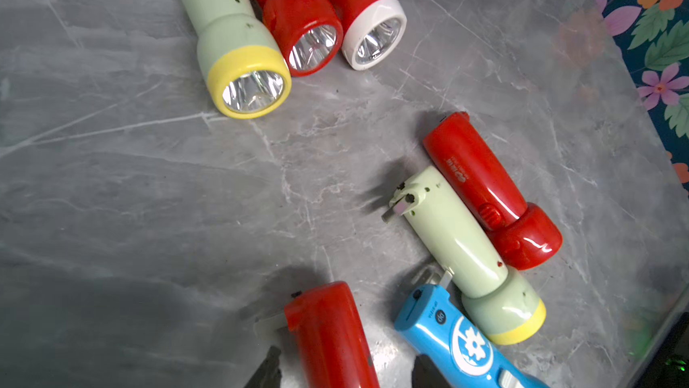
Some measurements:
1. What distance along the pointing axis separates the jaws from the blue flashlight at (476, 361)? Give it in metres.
0.046 metres
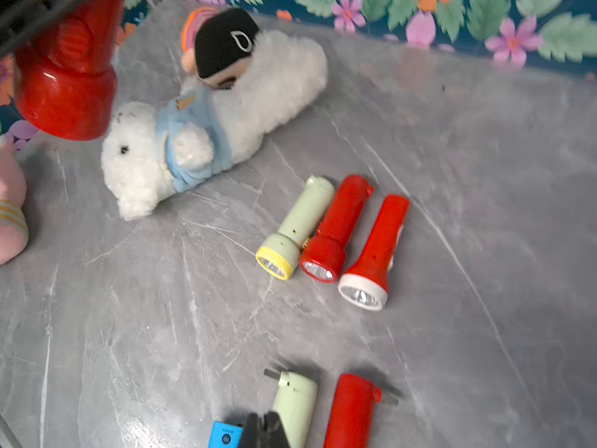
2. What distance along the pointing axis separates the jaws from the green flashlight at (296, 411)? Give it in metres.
0.125 metres
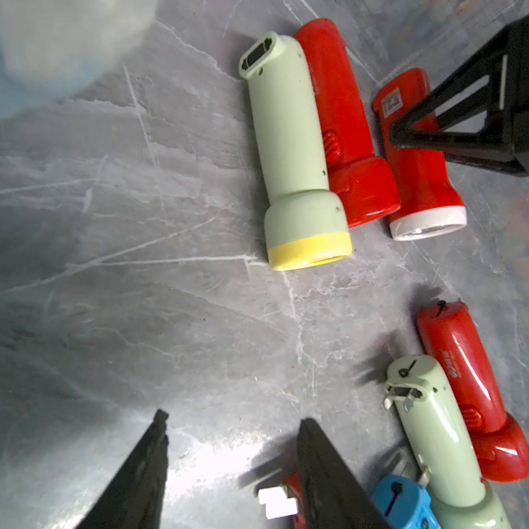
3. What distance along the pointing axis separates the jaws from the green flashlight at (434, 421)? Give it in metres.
0.065 metres
